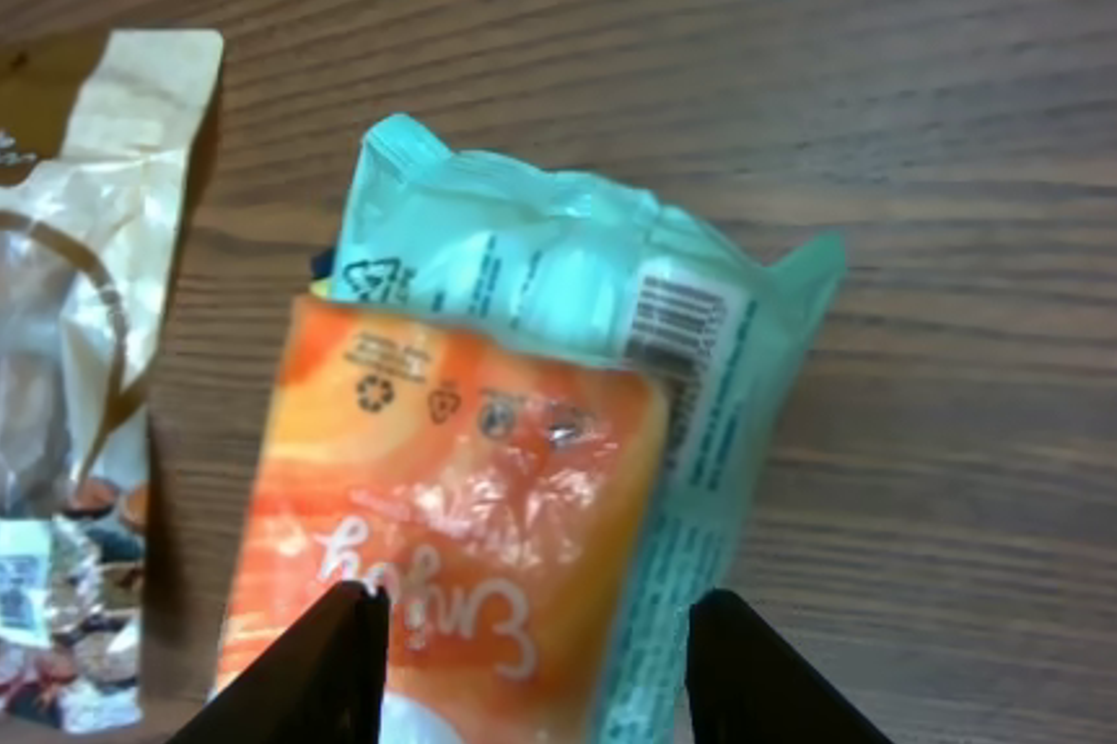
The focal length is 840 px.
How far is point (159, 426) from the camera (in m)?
0.28
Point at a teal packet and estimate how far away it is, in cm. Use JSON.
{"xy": [576, 268], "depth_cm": 12.5}
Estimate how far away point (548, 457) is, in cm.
10.4
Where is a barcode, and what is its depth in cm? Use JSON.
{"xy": [680, 320], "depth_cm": 12.3}
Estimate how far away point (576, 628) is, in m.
0.10
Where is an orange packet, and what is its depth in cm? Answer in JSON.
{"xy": [460, 467], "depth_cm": 10.5}
